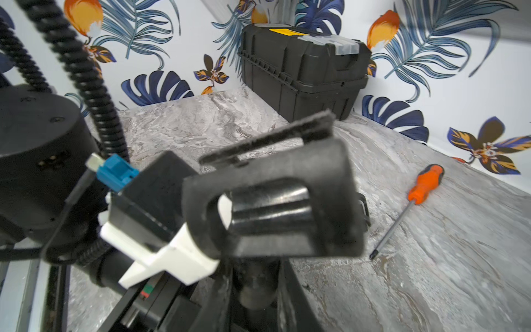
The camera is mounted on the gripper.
Operator: Is the tool tip left of the screwdriver? Format: JSON
Robot: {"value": true}
Operator: distance from camera to the screwdriver? (Unit: inches) Format: JSON
Robot: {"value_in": 13.1}
